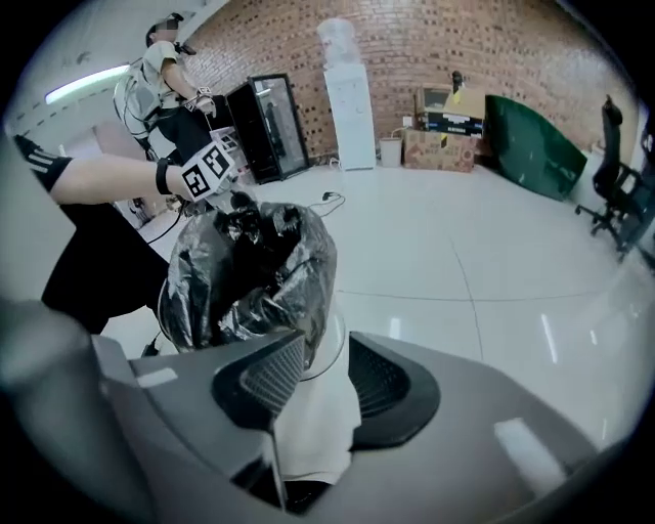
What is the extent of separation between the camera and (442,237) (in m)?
0.52

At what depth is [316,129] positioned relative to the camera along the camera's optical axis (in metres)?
1.38

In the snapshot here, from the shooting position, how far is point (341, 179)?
45.00 inches

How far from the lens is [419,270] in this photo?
0.44 meters

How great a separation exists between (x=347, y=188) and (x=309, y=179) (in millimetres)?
494

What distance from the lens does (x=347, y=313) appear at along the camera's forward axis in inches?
15.78

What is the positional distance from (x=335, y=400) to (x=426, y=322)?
28.3cm

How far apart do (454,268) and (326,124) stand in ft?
5.71

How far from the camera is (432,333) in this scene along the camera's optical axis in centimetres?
31.2

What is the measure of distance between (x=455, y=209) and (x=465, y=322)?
0.60 m

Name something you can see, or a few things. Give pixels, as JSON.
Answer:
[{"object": "bag", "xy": [252, 267]}]

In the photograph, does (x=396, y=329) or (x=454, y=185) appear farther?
(x=454, y=185)

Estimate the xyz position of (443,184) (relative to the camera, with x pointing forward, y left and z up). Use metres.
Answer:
(0.829, -0.777, 0.481)

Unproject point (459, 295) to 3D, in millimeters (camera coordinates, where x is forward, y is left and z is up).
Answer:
(355, -377, -110)

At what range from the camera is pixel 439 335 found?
0.995 ft

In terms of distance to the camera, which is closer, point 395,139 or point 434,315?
point 434,315

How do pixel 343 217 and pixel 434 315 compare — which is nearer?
pixel 434 315

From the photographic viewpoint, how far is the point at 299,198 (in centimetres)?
103.0
